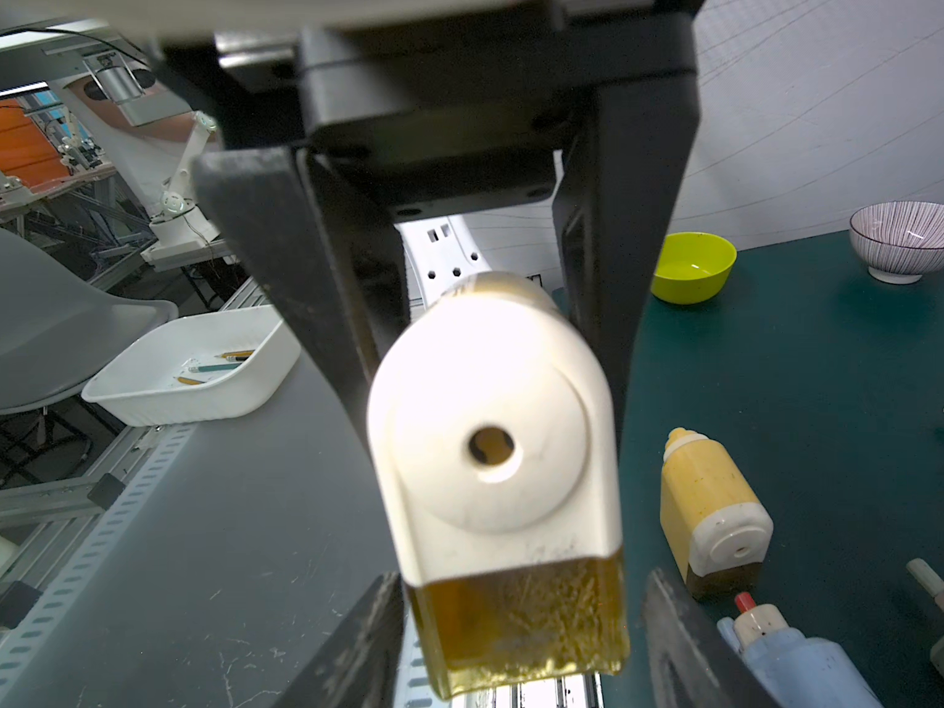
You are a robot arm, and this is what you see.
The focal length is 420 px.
### Move the jaws to point at the cream-and-yellow sharpener @ column 492, row 405: how far each way?
left: 0.2 in; up: 2.0 in

### The cream-and-yellow sharpener @ column 492, row 405 is how far from the camera?
around 2.7 in

